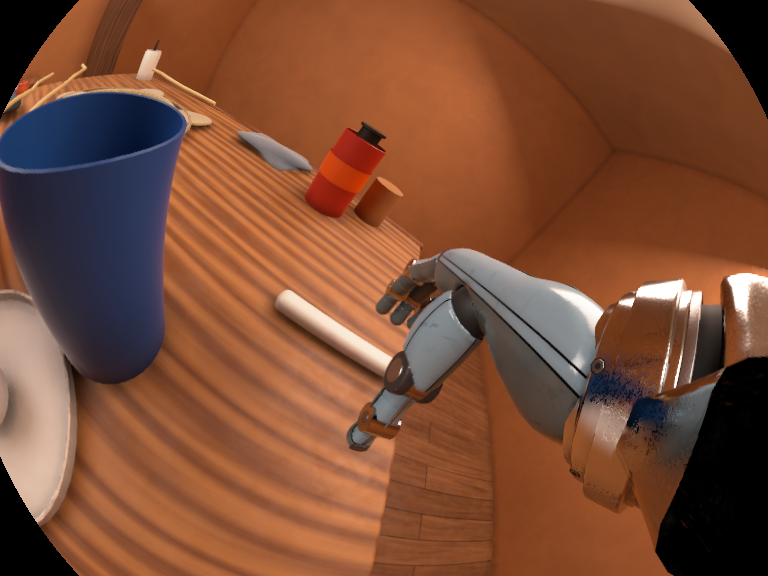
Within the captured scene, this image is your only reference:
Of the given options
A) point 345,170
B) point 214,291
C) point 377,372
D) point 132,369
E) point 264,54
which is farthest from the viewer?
point 264,54

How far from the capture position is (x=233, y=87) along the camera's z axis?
2012 millimetres

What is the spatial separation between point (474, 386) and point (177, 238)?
6.729ft

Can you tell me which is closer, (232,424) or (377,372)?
(232,424)

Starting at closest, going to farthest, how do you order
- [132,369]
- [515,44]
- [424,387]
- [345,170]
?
[424,387], [132,369], [345,170], [515,44]

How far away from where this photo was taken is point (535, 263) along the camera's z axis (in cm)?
224.8

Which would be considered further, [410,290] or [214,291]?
[214,291]

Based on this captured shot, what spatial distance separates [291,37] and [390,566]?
165.05 inches

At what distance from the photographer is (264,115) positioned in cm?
221.3

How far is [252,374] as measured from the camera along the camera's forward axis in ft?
0.87

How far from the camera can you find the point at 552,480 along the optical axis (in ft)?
2.92

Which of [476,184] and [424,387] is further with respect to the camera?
[476,184]

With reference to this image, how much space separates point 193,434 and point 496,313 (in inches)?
11.20

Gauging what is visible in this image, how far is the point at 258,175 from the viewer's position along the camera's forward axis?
0.57 m

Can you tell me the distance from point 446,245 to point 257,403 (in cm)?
271.0

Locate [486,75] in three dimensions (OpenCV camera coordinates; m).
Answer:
(0.998, -2.068, 1.701)

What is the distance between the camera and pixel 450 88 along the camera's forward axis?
73.02 inches

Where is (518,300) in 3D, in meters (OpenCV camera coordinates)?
(0.042, 0.004, 0.071)

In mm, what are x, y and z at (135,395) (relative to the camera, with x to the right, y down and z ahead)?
(-253, 110, 151)

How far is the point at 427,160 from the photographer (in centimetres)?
229.7

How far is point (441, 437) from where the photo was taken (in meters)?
1.28

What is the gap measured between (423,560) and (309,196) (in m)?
1.52

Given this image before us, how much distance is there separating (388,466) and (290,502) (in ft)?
0.47
